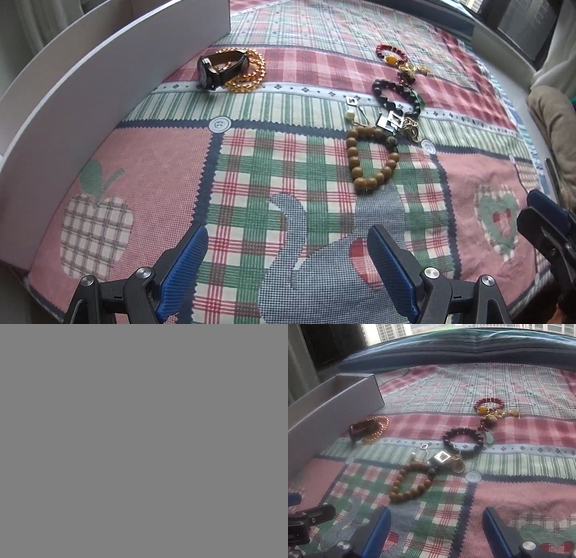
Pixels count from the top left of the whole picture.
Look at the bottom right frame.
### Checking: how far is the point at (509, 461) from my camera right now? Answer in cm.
Roughly 26.2 cm.

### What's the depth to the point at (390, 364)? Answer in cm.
Roughly 74.1 cm.

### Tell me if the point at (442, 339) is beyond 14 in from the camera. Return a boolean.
True

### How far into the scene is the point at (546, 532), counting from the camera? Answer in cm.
Roughly 16.5 cm.

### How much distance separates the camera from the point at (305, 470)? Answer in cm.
Roughly 35.6 cm.

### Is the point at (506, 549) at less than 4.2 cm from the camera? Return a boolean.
False

